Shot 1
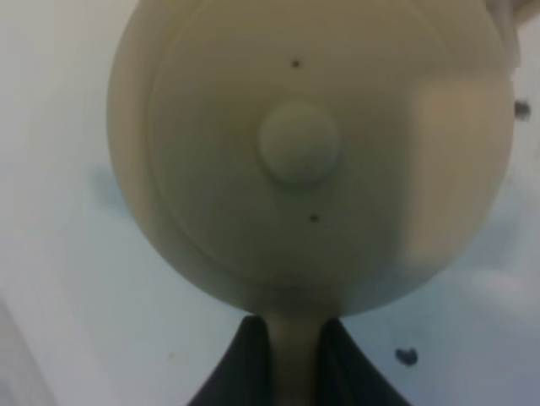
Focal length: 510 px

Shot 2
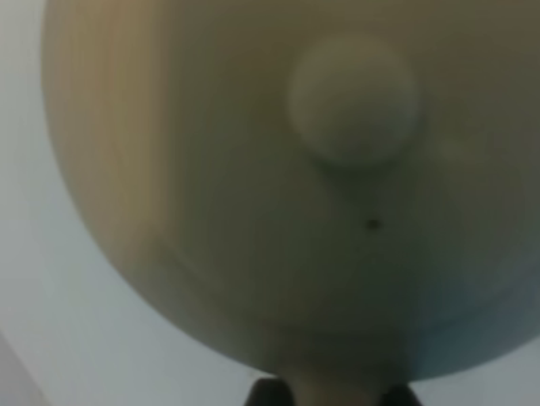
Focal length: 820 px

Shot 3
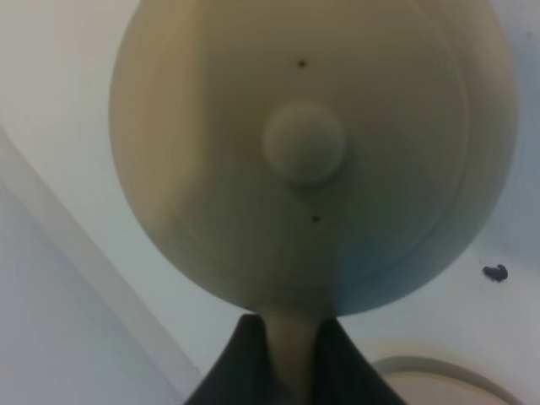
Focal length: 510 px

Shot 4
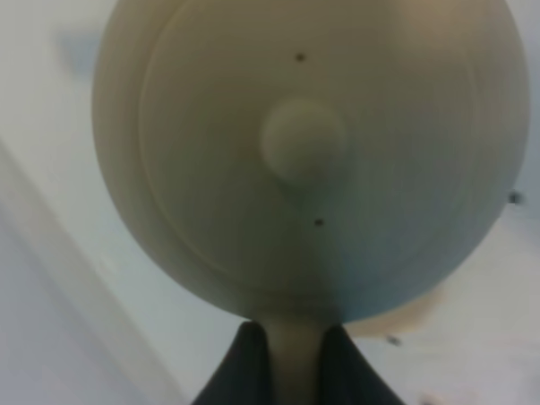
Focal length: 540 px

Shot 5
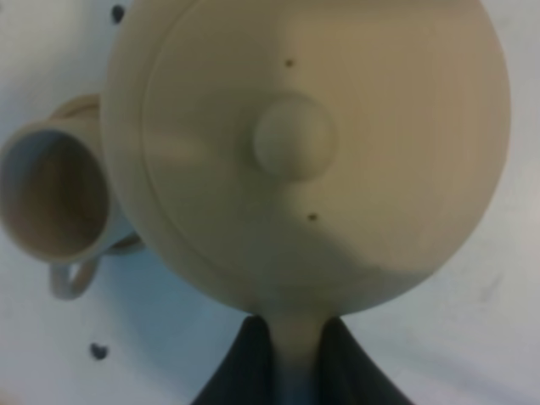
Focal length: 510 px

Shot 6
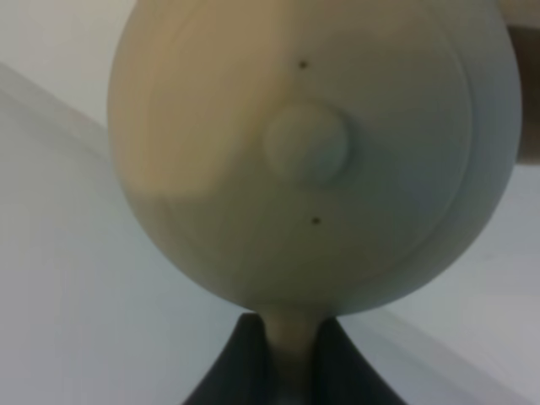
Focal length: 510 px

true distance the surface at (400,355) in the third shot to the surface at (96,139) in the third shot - 21.4 cm.
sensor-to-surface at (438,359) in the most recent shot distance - 40.3 cm.
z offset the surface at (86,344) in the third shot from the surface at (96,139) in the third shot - 6.6 cm.
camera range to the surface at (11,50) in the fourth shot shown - 28.9 cm.
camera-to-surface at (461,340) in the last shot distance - 37.0 cm.
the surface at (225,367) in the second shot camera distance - 31.5 cm.
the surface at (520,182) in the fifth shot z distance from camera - 21.6 cm.
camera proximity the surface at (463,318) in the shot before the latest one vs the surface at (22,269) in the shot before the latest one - The surface at (463,318) in the shot before the latest one.
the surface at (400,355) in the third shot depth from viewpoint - 27.7 cm.
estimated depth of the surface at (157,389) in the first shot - 33.2 cm.
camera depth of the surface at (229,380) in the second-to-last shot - 9.1 cm.
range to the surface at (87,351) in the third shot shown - 37.4 cm.
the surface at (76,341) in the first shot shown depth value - 33.2 cm.
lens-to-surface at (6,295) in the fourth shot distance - 40.2 cm.
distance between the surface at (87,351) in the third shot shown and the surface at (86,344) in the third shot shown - 0.6 cm.
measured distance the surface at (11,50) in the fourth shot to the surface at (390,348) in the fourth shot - 27.2 cm.
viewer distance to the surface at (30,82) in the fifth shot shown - 24.8 cm.
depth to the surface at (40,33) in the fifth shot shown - 24.1 cm.
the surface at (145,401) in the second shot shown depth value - 34.2 cm.
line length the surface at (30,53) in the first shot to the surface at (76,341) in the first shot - 17.8 cm.
